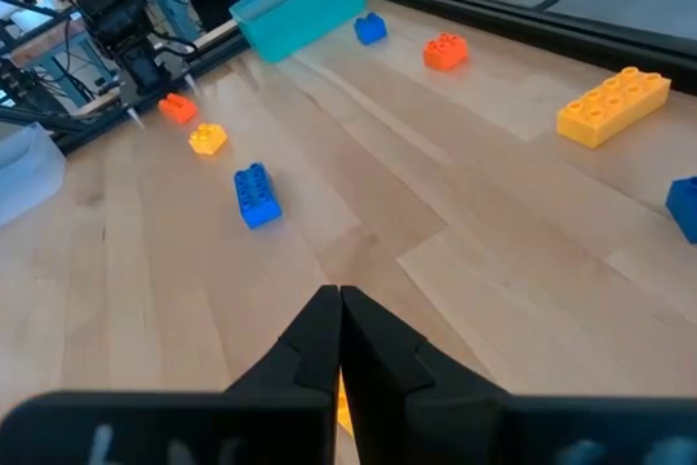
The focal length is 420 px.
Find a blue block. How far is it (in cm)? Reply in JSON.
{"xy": [689, 202], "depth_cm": 23.2}
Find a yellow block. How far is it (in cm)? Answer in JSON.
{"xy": [631, 94], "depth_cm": 29.6}
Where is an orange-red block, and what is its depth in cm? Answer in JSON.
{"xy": [445, 51], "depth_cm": 43.0}
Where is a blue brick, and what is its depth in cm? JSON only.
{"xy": [371, 30], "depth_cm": 53.9}
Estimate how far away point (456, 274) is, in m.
0.280
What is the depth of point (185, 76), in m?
0.684
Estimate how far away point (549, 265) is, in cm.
25.9
